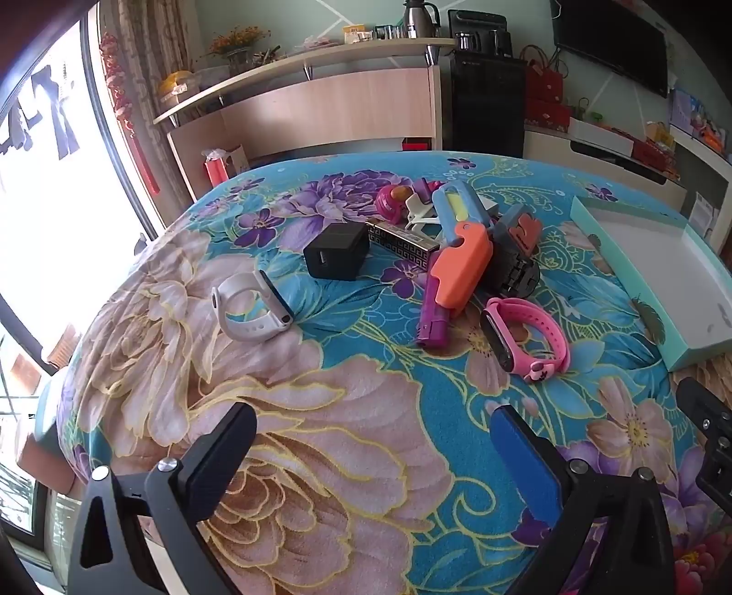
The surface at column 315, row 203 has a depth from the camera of 33.3 cm.
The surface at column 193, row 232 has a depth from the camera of 31.4 cm.
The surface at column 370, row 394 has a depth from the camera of 16.1 cm.
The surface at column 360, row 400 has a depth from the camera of 15.9 cm.
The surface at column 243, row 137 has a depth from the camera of 129.0 cm.
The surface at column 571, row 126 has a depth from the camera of 92.8 cm.
